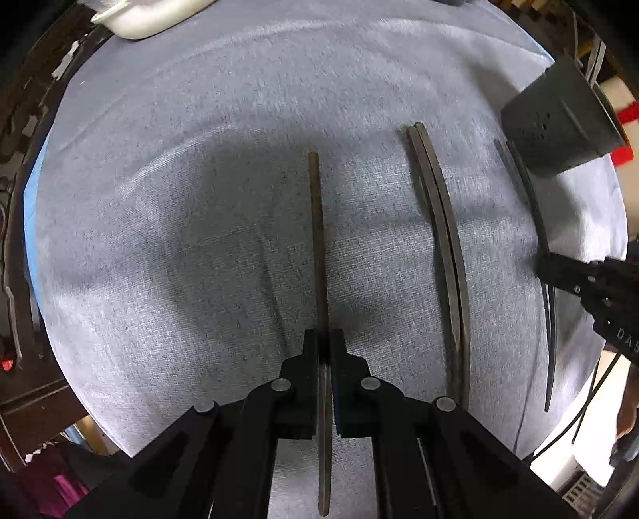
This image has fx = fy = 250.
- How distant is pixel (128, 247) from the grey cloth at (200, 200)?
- 2.0 in
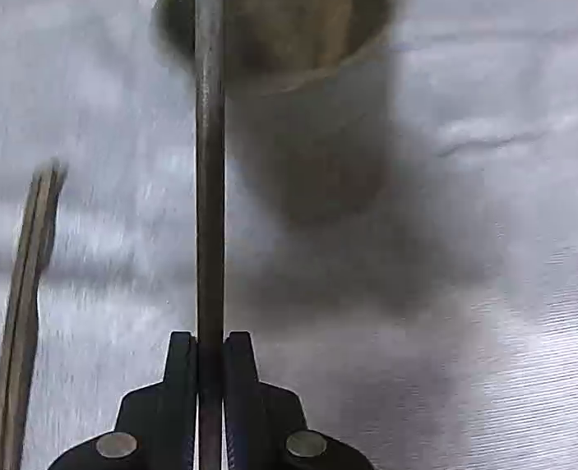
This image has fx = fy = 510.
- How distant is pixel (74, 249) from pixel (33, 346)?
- 2.1 in
